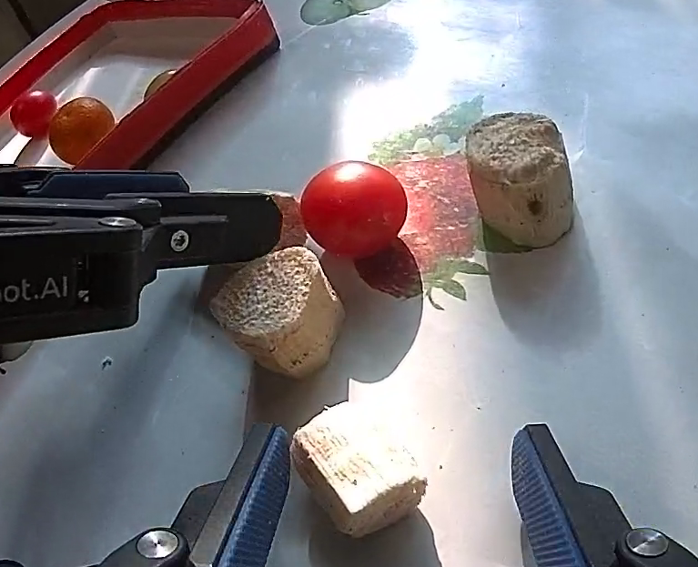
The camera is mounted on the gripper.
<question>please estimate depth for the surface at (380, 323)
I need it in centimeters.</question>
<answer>16.6 cm.</answer>
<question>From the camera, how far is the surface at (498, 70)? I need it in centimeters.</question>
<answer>22.5 cm.</answer>
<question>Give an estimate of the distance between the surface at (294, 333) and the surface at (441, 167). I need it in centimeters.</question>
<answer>9.1 cm.</answer>
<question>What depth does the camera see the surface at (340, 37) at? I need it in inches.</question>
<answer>11.0 in.</answer>
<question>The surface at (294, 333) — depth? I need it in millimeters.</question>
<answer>143 mm.</answer>
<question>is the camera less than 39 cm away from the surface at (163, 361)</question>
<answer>Yes.</answer>
